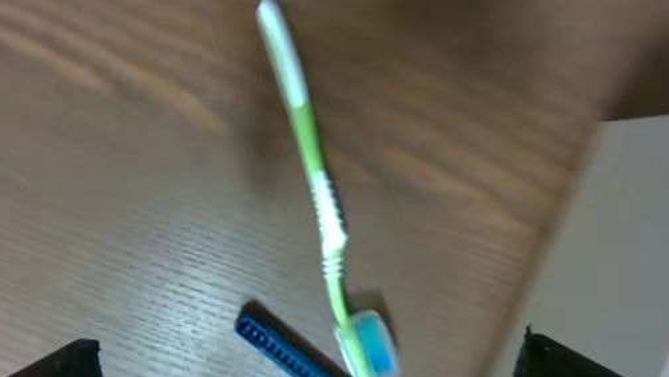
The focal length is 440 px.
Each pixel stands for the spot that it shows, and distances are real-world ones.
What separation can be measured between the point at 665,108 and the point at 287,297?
0.682 feet

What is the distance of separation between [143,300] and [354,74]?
0.152 meters

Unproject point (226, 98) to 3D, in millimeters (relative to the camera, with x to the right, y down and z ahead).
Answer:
(-52, -43, 205)

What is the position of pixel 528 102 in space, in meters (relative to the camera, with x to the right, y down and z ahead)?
(0.093, -0.041, 0.219)

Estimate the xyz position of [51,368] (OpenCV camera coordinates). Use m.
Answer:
(-0.052, 0.033, 0.073)

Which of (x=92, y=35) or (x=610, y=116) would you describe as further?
(x=610, y=116)

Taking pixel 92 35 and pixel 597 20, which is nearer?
pixel 92 35

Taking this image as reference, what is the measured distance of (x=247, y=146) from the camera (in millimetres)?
208

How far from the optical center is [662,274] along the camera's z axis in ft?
0.519

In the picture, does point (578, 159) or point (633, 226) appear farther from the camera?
point (578, 159)

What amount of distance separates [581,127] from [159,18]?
21.0cm

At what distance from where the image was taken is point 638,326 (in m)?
0.159

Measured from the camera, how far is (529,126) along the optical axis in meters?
0.220

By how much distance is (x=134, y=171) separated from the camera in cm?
20.4

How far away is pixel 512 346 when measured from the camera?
222 mm

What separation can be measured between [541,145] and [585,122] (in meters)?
0.024

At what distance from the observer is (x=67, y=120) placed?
0.199m

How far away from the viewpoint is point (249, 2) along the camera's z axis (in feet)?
0.667

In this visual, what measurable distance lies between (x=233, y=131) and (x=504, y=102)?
0.132m

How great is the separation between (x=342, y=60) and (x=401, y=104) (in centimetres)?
3.5

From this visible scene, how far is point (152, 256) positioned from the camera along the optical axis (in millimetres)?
207
